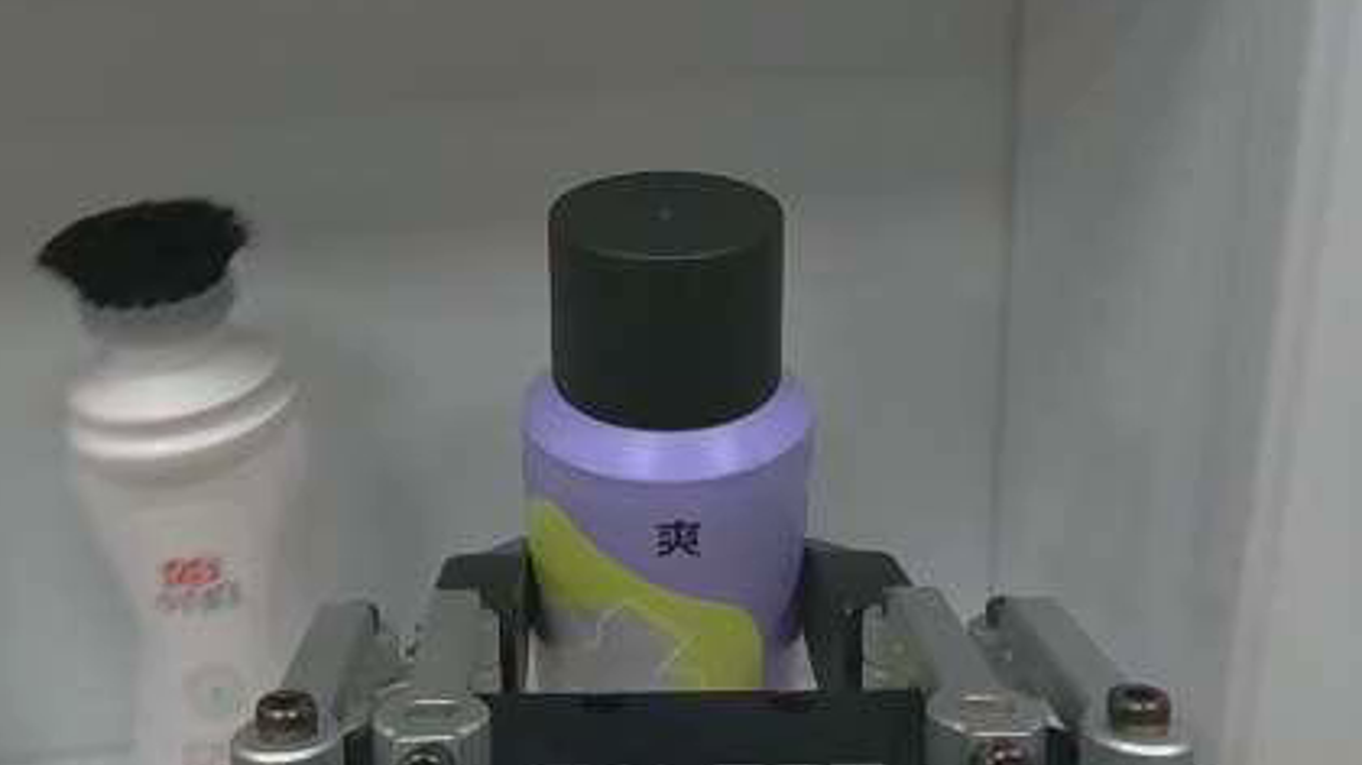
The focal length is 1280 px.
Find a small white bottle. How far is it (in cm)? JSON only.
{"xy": [183, 419], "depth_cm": 21.6}
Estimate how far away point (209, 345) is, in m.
0.221
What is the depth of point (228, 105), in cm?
26.6
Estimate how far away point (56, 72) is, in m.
0.260
